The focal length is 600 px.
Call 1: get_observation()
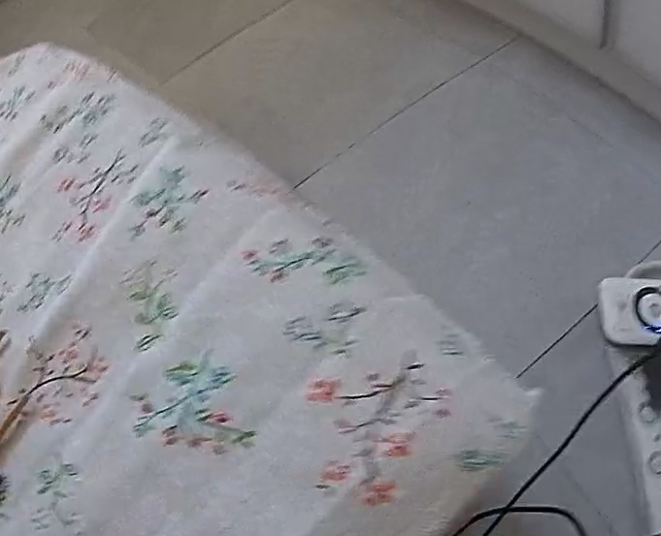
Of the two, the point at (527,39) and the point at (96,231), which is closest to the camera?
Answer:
It looks like the point at (96,231) is nearer.
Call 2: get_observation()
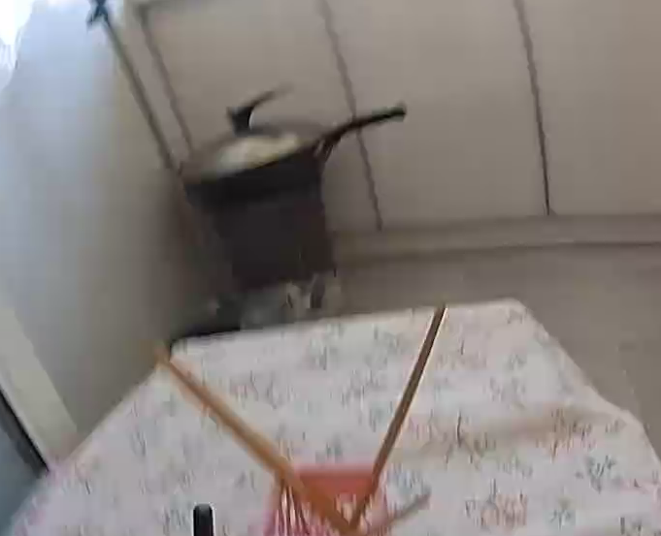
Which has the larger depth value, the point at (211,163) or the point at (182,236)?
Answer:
The point at (182,236) lies farther out.
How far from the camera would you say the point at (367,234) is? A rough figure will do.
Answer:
It's about 145 centimetres away.
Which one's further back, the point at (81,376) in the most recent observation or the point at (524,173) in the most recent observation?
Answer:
The point at (524,173) in the most recent observation is further away.
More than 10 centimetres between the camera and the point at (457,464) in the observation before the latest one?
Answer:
yes
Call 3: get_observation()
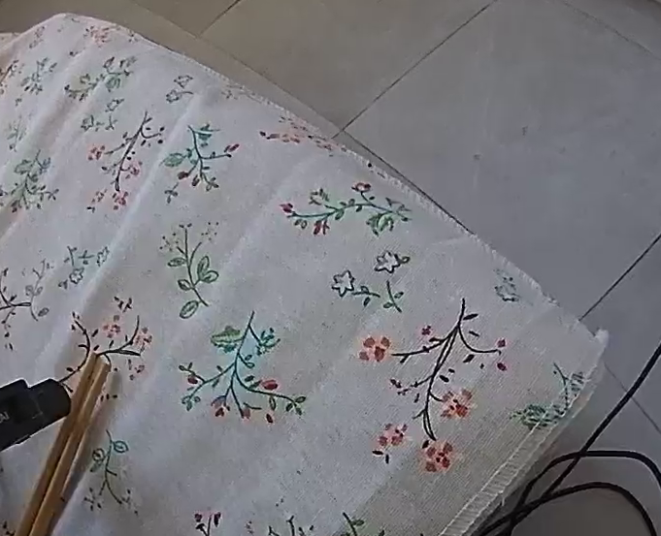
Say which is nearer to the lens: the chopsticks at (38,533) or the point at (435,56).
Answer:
The chopsticks at (38,533).
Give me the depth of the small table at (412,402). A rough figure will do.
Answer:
Roughly 20 centimetres.
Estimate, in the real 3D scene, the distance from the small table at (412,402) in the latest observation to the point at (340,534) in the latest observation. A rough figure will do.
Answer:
approx 5 centimetres
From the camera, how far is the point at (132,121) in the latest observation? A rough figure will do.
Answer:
Maybe 31 centimetres.
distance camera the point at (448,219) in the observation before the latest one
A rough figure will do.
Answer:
140 centimetres, roughly.
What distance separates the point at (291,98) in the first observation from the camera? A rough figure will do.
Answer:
Looks like 71 centimetres.
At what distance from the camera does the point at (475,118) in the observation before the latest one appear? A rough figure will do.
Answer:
The camera is 127 centimetres from the point at (475,118) in the observation before the latest one.
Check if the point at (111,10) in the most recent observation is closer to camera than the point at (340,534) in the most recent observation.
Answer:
no
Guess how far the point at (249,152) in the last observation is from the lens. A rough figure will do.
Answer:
It's about 27 centimetres away.
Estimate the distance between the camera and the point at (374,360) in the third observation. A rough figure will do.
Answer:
It's 21 centimetres away.
